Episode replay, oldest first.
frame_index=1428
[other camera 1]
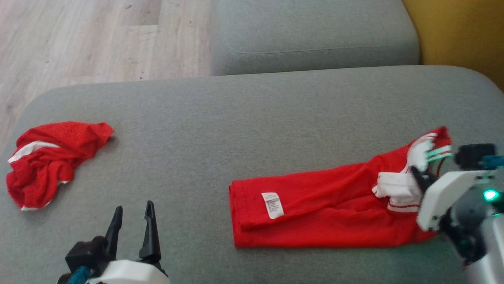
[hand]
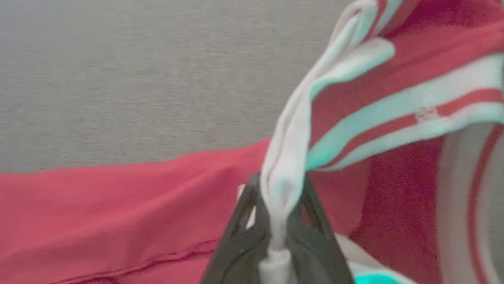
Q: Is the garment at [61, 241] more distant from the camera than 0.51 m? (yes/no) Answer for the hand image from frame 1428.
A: No.
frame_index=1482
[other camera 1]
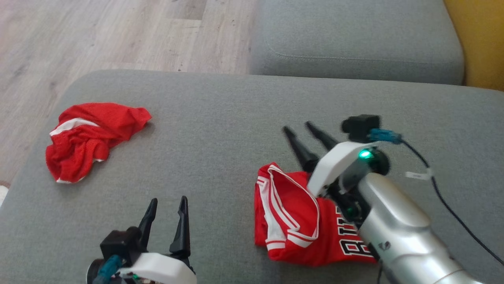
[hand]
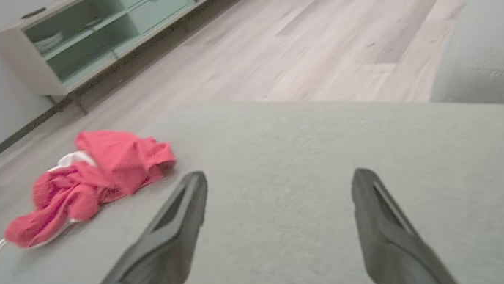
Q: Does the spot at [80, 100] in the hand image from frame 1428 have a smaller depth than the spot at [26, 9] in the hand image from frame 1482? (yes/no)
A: Yes.
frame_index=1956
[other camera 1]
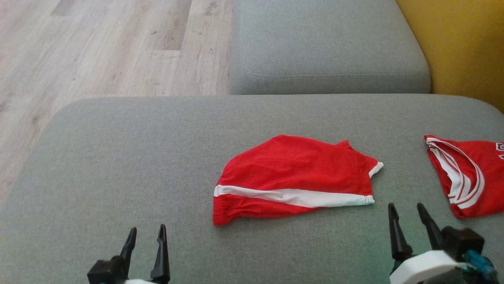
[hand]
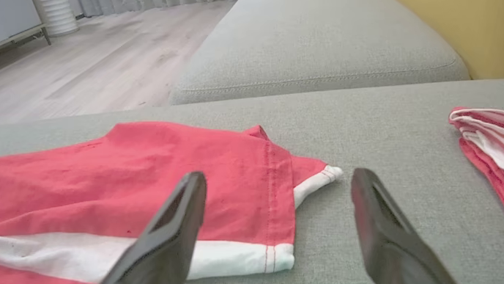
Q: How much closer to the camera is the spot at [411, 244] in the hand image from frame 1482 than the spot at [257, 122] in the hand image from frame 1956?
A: 0.320 m.
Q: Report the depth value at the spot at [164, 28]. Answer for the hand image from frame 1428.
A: 0.321 m.
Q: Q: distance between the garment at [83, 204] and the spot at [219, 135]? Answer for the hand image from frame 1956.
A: 0.108 m.
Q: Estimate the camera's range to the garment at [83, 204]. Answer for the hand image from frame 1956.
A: 0.252 m.
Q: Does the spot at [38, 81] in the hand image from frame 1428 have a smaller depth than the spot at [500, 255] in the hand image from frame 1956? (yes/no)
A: No.
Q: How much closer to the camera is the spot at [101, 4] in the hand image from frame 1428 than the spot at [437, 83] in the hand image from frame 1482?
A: 0.169 m.
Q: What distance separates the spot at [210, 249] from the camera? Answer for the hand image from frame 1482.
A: 0.310 m.
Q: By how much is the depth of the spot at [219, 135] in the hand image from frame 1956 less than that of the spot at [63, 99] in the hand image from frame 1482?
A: 1.910 m.
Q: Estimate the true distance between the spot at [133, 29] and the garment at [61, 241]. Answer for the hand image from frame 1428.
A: 0.197 m.
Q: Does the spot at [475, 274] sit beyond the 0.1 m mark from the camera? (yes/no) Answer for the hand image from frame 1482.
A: Yes.
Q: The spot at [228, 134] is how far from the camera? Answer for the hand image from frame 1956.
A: 0.289 m.
